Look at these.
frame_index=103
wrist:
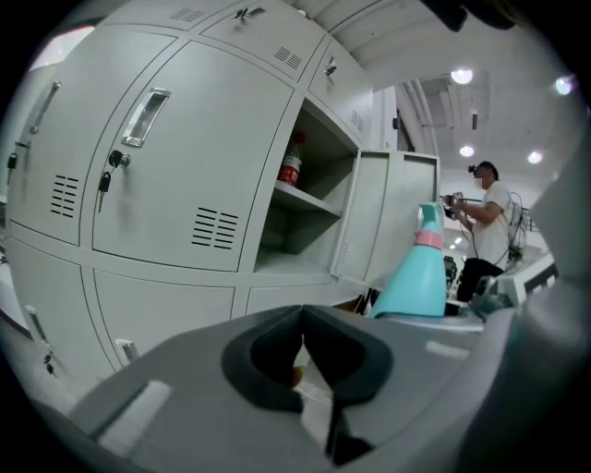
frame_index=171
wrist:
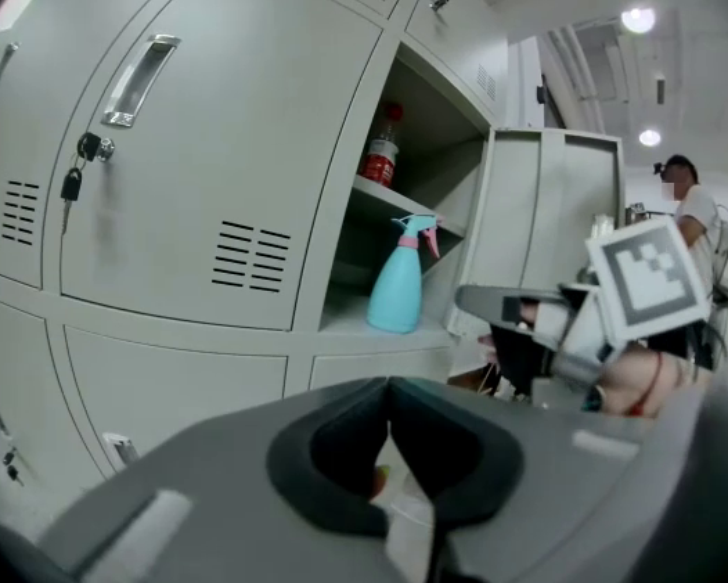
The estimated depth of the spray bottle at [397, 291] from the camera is 11.6 inches.
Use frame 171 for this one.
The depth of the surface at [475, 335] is 12.9 inches.
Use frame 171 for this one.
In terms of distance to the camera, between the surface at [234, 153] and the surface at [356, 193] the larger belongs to the surface at [356, 193].
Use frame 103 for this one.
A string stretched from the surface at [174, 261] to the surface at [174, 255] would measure 0.4 inches.
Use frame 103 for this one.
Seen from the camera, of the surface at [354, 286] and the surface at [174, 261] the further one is the surface at [354, 286].
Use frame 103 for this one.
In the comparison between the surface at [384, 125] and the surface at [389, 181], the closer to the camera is the surface at [389, 181].
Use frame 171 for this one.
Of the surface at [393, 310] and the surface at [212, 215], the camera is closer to the surface at [212, 215].
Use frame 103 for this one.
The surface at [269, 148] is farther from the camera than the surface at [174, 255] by 2.2 inches.
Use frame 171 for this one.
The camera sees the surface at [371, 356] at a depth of 11.1 inches.
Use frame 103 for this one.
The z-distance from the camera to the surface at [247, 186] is 8.7 inches.
